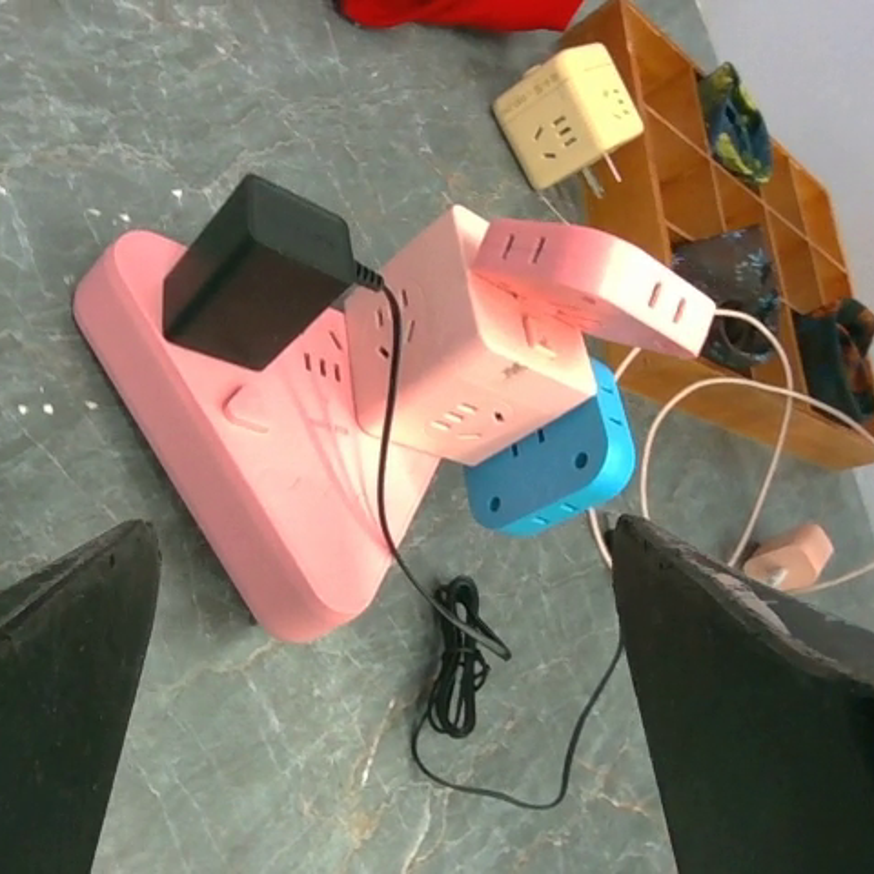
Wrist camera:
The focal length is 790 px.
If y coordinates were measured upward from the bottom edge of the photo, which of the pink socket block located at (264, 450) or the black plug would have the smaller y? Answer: the pink socket block
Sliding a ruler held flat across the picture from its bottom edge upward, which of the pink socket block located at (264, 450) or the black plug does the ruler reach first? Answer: the pink socket block
